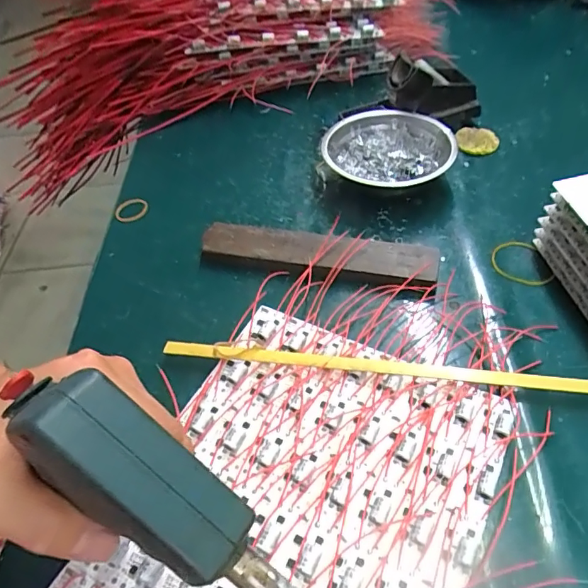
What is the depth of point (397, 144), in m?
0.45
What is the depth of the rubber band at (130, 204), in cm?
45.5
